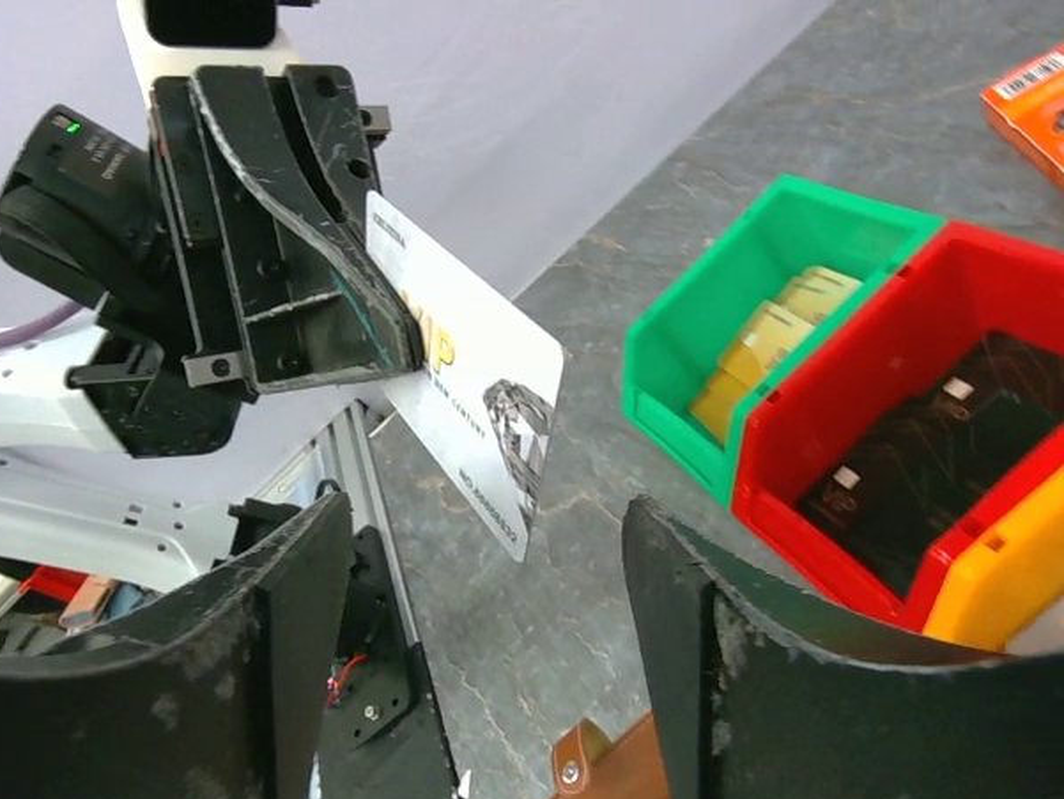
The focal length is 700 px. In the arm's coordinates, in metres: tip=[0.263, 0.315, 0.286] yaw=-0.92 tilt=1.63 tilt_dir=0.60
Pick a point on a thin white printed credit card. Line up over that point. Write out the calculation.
Thin white printed credit card: at (480, 426)
Spot straight below the gripper: (496, 519)
Error right in the image ≈ 0.004 m
Error up in the image ≈ 0.017 m
Image right, in the arm's axes = (cos(yaw), sin(yaw)) = (cos(-0.92), sin(-0.92)) = (0.606, -0.796)
Image up, in the arm's axes = (-sin(yaw), cos(yaw)) = (0.796, 0.606)
Move = error right · image right + error up · image up = 0.004 · (0.606, -0.796) + 0.017 · (0.796, 0.606) = (0.016, 0.007) m
Target = tip + move = (0.263, 0.315) + (0.016, 0.007) = (0.279, 0.322) m
Distance to move = √(0.016² + 0.007²) = 0.017 m
Lined up to begin with (within 0.02 m)? 0.017 < 0.02, so yes
